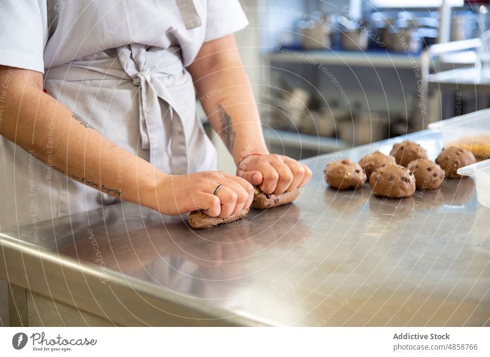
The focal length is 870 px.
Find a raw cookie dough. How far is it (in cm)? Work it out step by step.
Pixel: (212, 221)
Edges: (188, 221), (248, 212)
Size in the image = sqrt((248 - 188)**2 + (221 - 212)**2) = 61 px
Actual size ~ 9.4 cm
Distance from the camera = focal length * actual size / size in the image = 870 * 9.4 / 61 = 134.1 cm
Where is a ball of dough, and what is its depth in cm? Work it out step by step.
Pixel: (392, 181)
Edges: (369, 180), (414, 183)
Size in the image = sqrt((414 - 369)**2 + (183 - 180)**2) = 45 px
Actual size ~ 7.9 cm
Distance from the camera = focal length * actual size / size in the image = 870 * 7.9 / 45 = 152.7 cm
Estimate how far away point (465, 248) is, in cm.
129.2
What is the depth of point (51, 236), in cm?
133.9
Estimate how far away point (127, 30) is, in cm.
151.6
